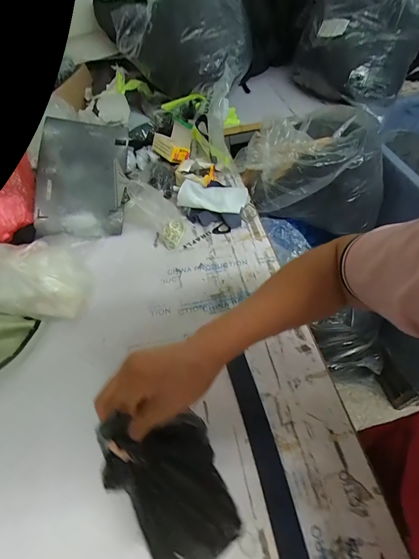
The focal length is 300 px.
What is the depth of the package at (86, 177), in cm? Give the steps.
Opposite edges: (80, 121), (80, 238)
Actual size ≈ 30.7 cm
Apparent size = 238 - 121 = 117 px
Depth = focal length × actual size / apparent size = 300 × 30.7 / 117 = 78.7 cm
